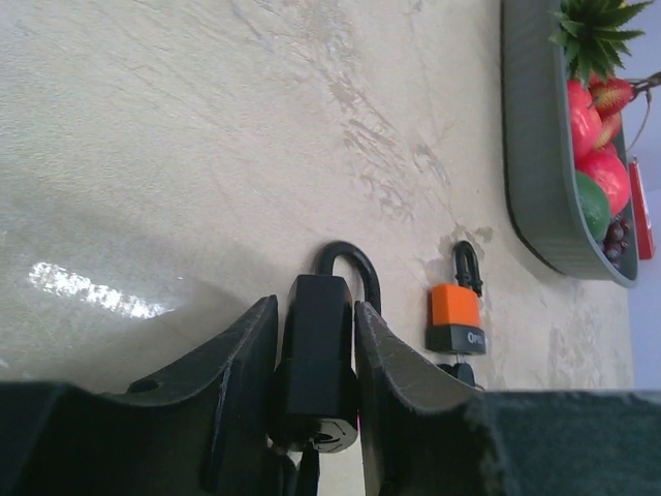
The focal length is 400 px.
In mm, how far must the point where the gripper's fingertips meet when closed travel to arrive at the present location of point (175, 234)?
61

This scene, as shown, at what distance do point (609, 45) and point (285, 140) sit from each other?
0.342m

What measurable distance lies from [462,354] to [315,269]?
14.0 cm

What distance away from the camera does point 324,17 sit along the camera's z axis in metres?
0.229

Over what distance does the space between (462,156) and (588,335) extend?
33.8cm

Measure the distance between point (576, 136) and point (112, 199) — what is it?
1.240 ft

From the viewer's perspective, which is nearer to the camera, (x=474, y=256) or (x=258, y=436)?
(x=258, y=436)

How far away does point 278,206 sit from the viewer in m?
0.186

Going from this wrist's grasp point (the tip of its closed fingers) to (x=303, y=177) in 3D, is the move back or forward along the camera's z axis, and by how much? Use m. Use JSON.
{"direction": "forward", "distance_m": 0.051}

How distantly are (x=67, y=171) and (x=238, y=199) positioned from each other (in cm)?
6.2

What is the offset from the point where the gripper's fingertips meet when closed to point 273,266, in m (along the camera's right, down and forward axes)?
(-0.020, -0.018, 0.031)

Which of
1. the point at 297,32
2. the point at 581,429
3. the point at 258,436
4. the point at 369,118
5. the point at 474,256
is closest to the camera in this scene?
the point at 581,429

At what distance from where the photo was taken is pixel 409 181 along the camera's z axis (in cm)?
26.6

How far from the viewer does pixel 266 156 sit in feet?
0.608

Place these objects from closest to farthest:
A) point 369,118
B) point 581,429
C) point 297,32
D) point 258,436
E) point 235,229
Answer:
point 581,429
point 258,436
point 235,229
point 297,32
point 369,118

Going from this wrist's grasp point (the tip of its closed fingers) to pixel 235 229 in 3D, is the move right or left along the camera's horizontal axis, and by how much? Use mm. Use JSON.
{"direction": "left", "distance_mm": 34}

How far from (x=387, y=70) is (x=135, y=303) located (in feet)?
0.708

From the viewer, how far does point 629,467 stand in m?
0.030

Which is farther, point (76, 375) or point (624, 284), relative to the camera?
point (624, 284)

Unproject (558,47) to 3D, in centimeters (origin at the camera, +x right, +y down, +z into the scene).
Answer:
(19.4, -17.9, 34.9)

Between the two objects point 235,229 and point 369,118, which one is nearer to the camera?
point 235,229

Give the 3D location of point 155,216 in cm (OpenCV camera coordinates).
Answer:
(-6.6, -1.3, 14.5)

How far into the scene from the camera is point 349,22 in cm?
24.6

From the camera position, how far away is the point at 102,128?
13.7 cm

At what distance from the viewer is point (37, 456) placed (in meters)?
0.031

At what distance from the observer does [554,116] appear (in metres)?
0.342

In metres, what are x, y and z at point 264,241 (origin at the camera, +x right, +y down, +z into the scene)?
(-0.032, -0.004, 0.178)
